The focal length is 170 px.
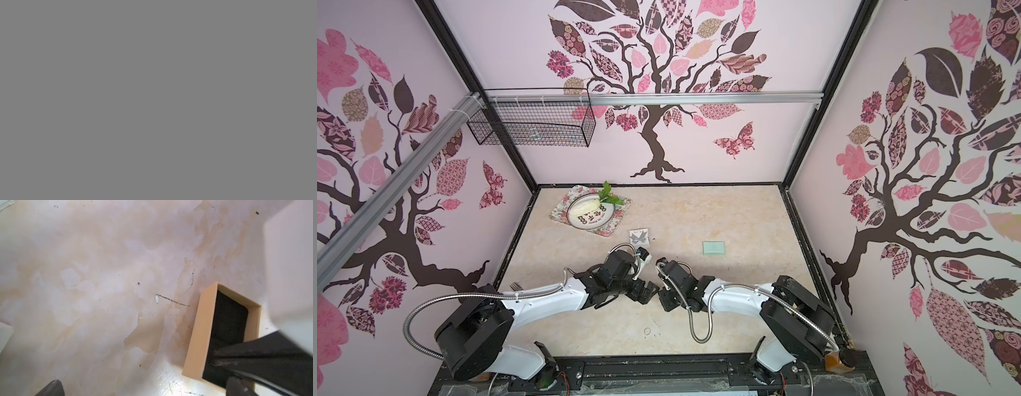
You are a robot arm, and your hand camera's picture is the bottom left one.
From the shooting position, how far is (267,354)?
10.7cm

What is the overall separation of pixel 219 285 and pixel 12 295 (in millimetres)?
171

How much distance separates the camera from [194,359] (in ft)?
0.482

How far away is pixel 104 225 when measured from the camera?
157 millimetres

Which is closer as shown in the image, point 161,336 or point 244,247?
point 161,336

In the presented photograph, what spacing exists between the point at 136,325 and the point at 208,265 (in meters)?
0.097

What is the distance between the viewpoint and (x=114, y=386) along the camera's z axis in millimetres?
138

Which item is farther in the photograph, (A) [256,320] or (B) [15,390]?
(A) [256,320]

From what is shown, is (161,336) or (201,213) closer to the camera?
(161,336)

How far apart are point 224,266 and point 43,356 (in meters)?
0.187

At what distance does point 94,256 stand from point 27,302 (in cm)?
6.4

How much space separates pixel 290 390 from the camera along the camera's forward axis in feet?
0.300

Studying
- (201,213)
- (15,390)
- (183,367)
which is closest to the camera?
(15,390)

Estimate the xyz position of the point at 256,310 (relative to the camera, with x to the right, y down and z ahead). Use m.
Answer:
(0.088, 0.010, 0.162)

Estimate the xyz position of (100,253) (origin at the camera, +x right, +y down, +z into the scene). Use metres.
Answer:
(-0.051, -0.038, 0.152)

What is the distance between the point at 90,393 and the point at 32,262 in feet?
0.361

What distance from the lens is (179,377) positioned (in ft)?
0.511

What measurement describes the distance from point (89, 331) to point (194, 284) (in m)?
0.107

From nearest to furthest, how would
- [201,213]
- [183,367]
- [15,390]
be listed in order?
1. [15,390]
2. [183,367]
3. [201,213]

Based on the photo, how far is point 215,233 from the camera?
7.66 inches

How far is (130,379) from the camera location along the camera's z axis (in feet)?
0.469

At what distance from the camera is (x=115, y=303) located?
14.9cm

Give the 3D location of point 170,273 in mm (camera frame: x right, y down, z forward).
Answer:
(13, -23, 170)
